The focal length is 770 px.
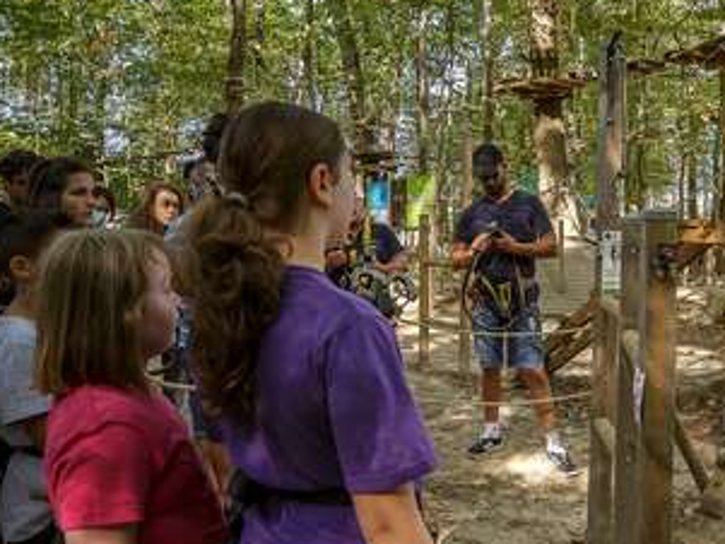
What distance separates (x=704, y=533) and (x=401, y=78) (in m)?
25.6

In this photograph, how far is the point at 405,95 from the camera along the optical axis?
28.9m

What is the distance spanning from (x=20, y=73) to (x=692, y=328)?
14.2 m

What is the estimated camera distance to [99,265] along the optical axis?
151 cm

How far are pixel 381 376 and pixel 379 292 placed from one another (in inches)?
183

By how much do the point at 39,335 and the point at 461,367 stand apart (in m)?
6.80

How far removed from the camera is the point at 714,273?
17.7m

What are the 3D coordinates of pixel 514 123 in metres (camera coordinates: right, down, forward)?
(5.80, -5.62, 28.81)

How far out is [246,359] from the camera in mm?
1195

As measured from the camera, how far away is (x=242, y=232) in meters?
1.17

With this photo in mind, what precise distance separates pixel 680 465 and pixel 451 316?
25.0 feet

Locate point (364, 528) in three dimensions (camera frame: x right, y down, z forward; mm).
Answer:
(6, 376, 1128)

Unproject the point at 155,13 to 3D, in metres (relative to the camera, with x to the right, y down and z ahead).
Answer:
(-4.64, -5.88, 18.08)

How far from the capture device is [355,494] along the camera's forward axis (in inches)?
44.2

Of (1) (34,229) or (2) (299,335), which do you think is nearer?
(2) (299,335)

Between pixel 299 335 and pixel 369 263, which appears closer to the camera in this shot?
pixel 299 335

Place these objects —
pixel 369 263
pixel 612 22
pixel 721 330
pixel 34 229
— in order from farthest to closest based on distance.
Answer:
1. pixel 612 22
2. pixel 721 330
3. pixel 369 263
4. pixel 34 229

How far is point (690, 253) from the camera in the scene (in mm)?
5029

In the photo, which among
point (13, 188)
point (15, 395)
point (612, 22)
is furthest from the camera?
point (612, 22)

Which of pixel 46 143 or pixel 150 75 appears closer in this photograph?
pixel 46 143

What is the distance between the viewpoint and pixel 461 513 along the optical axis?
14.8 feet

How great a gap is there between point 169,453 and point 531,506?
11.8 ft

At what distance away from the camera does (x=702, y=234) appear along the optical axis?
4.52 metres
